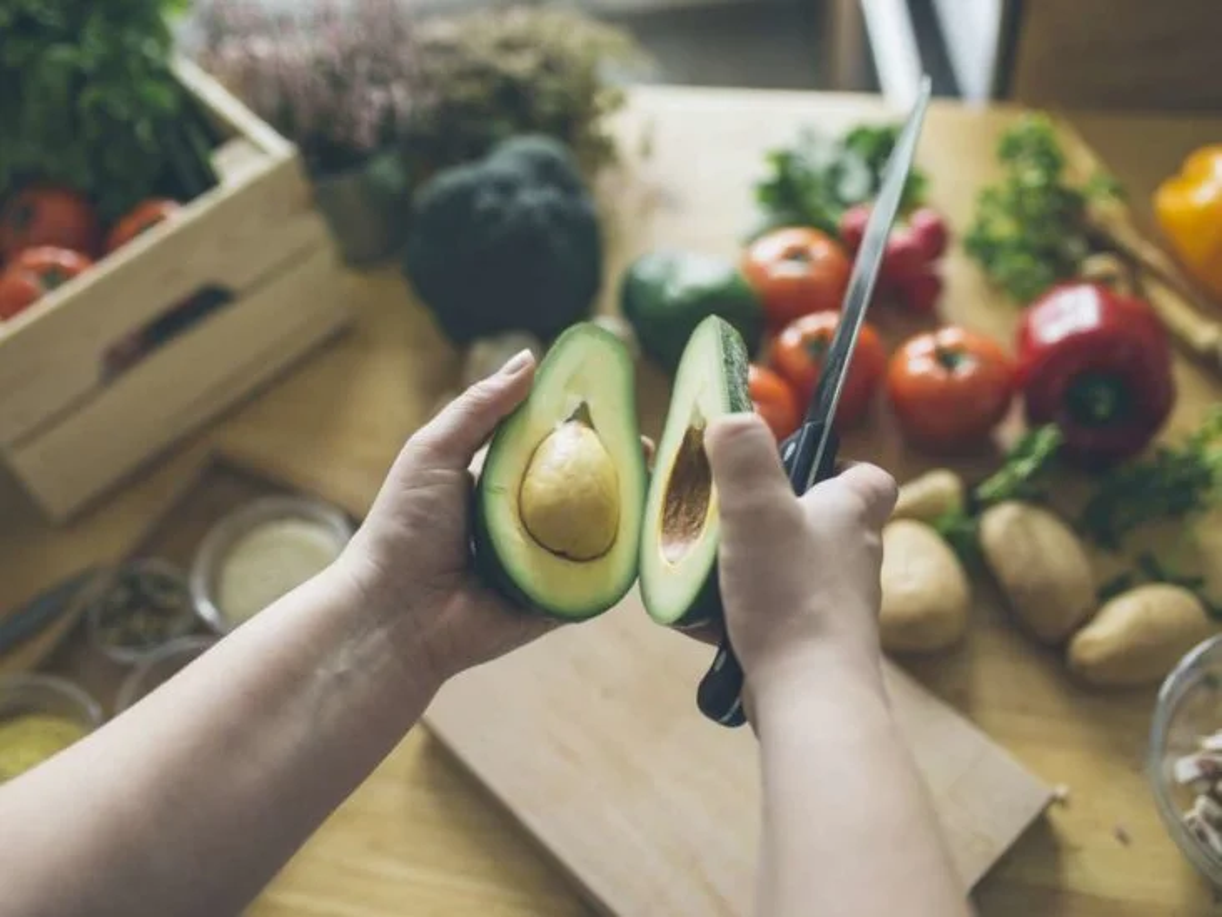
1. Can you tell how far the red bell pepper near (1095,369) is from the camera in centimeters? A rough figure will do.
93 cm
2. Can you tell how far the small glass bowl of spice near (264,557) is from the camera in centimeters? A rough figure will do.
94 cm
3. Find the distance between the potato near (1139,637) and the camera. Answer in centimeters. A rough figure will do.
85 cm
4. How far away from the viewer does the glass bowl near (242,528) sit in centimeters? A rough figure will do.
96 cm
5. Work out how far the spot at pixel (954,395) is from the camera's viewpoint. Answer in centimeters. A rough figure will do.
93 cm
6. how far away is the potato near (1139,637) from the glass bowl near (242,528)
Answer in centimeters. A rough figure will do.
45 cm
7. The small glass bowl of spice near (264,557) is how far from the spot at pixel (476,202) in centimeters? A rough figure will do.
22 cm
